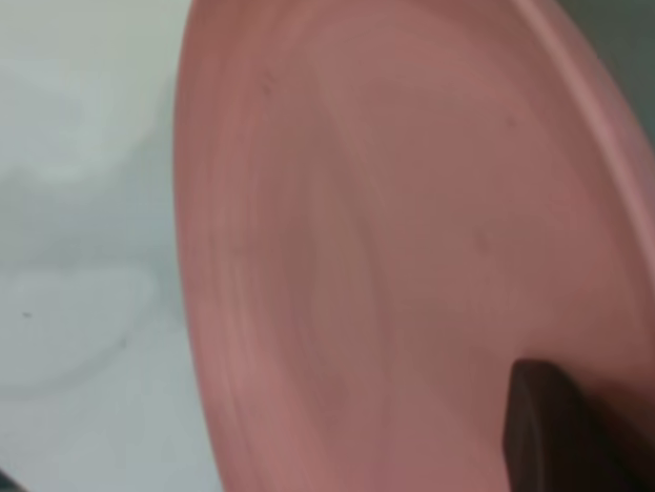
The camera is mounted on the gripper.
Along the camera's viewing axis, point 155,105 is 17.1 inches out.
Looking at point 94,81 and point 347,285, the one further back is point 94,81.
The distance from the camera to point 530,392 is 4.4 inches.
As for point 109,389 and point 391,267, the farther away is point 109,389.
In this image, the depth of point 243,442 is roughly 10.7 inches.
Measured in 3D, the distance from point 109,389 to point 347,285 is 9.2 inches.
Taking depth into account, point 391,267 and point 155,105 are 11.9 inches apart.
